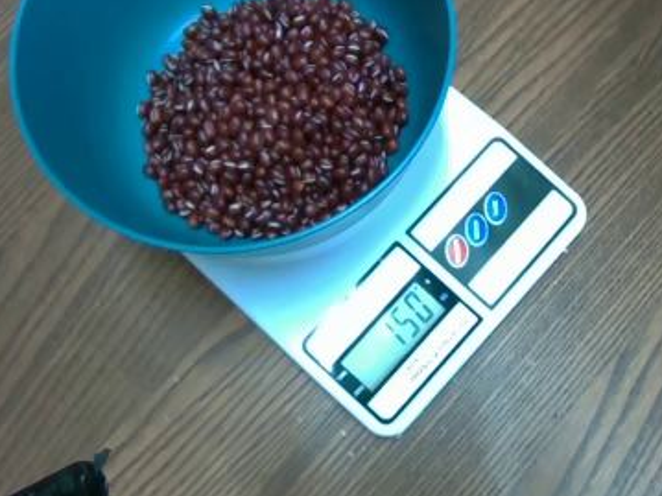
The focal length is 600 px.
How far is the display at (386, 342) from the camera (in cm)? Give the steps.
Real size ≈ 5.2 cm
Edge pixels: (356, 376), (430, 295)
Size in pixels = sqrt((430 - 356)^2 + (376 - 295)^2) = 110 px
Depth = focal length * real size / size in pixels = 600 * 5.2 / 110 = 28.4 cm
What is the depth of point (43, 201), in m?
0.32
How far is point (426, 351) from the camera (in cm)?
28.1
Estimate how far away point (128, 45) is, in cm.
27.3
